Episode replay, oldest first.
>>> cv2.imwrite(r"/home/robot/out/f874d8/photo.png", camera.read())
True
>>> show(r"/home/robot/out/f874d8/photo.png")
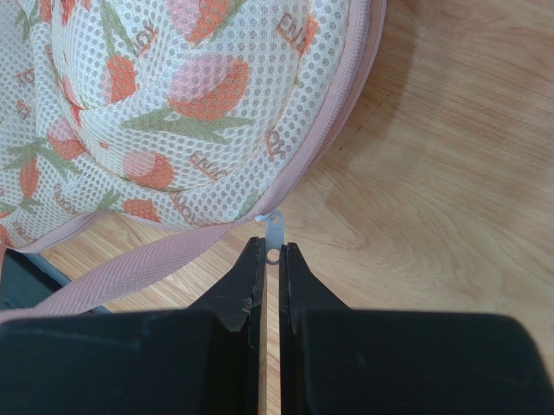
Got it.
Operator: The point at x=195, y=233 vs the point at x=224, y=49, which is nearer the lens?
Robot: point at x=224, y=49
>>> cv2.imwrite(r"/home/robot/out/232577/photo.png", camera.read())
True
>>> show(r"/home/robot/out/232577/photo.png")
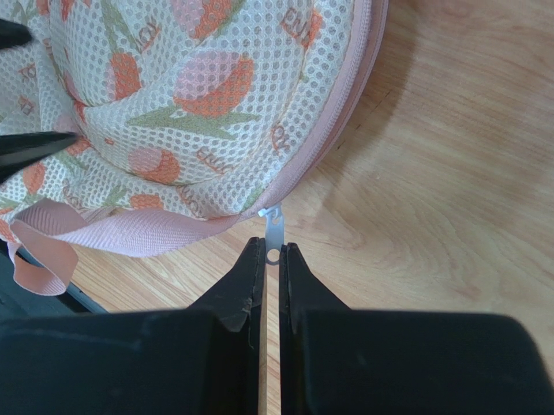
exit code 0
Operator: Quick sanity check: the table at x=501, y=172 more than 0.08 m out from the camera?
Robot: Yes.
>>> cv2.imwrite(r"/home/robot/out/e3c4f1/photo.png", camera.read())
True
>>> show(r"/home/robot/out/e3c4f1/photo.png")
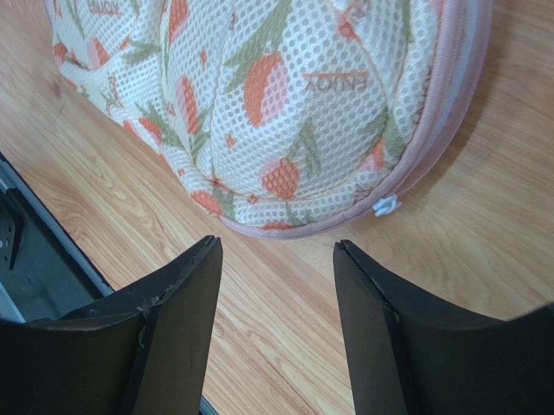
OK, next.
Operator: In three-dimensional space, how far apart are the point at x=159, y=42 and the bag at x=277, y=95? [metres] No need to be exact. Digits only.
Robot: 0.09
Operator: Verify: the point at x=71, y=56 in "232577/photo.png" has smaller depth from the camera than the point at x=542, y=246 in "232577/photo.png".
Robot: No.
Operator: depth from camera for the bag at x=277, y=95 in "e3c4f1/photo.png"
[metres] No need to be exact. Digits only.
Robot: 0.14
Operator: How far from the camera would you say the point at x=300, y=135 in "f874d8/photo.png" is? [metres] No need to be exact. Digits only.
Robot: 0.13
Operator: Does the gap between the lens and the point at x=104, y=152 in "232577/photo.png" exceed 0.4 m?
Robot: No.
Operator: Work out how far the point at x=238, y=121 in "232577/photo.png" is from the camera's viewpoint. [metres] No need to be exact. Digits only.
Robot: 0.13
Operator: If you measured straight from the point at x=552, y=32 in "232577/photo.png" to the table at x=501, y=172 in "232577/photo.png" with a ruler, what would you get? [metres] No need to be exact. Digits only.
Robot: 0.05
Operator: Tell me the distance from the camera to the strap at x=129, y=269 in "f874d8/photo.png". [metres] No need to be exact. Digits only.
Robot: 0.14
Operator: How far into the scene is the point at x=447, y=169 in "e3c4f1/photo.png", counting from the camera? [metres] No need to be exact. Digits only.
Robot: 0.16
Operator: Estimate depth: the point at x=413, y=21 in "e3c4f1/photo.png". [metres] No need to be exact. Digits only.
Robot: 0.12
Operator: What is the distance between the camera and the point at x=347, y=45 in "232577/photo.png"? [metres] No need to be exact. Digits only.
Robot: 0.11
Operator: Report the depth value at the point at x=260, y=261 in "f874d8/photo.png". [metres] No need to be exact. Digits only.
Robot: 0.12
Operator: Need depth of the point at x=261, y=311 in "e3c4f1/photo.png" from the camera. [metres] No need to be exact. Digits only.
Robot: 0.22
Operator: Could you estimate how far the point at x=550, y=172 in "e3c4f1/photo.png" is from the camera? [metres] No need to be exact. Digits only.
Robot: 0.14
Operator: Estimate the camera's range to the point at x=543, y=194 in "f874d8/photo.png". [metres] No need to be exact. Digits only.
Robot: 0.13
